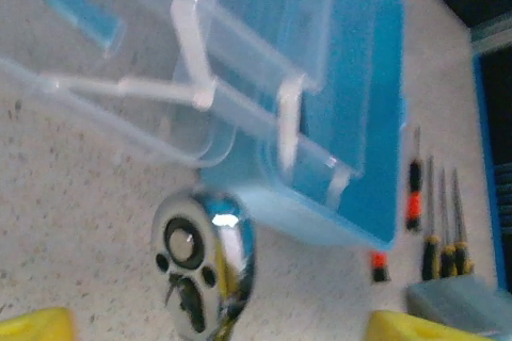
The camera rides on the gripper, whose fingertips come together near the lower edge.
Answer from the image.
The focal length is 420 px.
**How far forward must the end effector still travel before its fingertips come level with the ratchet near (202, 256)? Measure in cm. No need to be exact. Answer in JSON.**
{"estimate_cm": 1}

